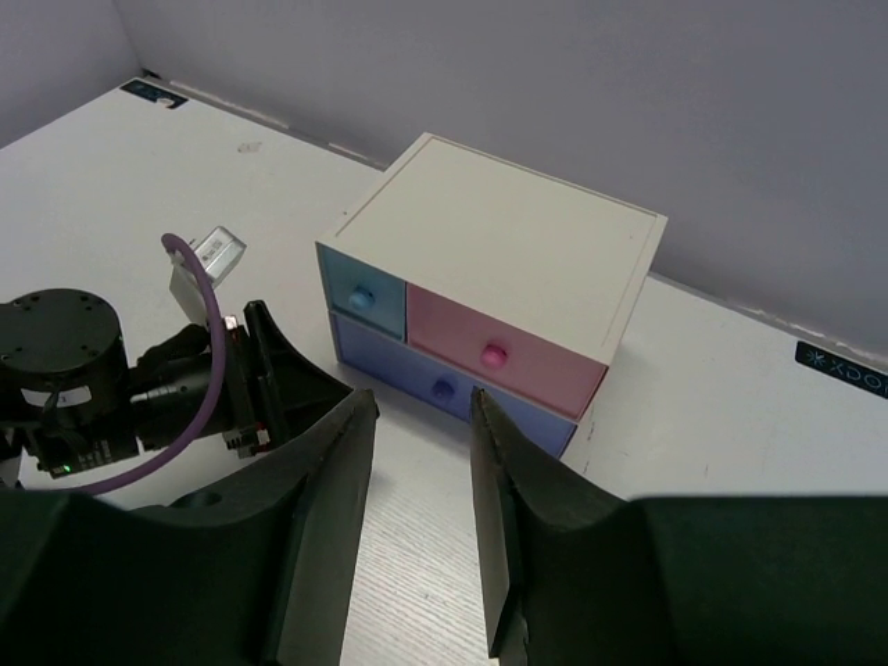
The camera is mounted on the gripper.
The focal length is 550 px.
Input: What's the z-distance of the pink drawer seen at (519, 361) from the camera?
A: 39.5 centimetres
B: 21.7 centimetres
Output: A
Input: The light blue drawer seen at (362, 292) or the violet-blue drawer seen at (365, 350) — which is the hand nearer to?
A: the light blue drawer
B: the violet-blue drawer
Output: A
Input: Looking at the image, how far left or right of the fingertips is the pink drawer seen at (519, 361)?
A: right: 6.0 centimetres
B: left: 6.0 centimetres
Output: A
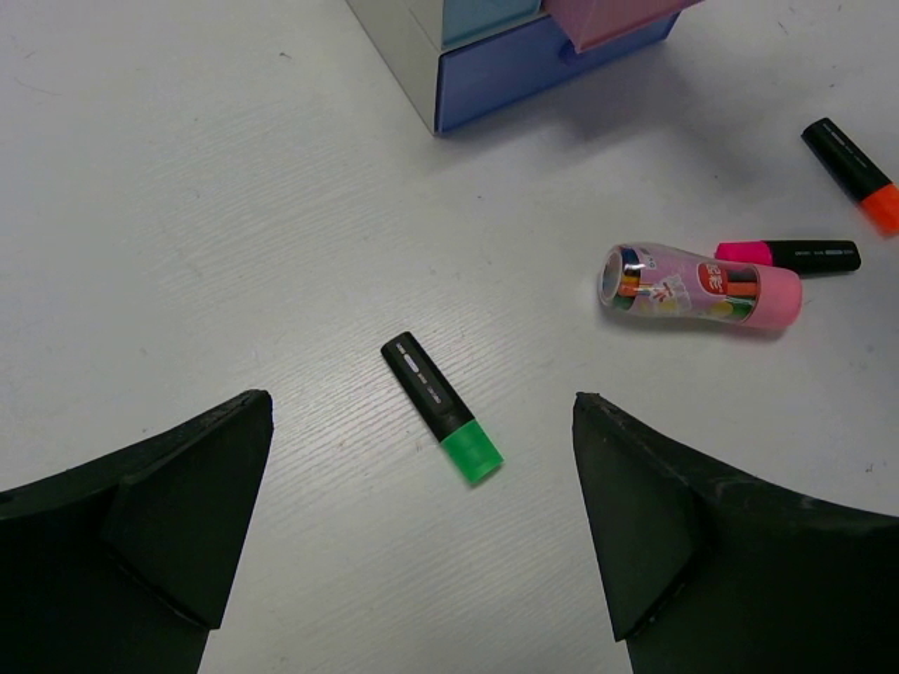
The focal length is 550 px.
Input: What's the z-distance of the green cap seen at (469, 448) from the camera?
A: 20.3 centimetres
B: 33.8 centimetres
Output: B
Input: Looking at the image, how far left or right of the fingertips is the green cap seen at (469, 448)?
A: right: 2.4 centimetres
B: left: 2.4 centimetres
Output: A
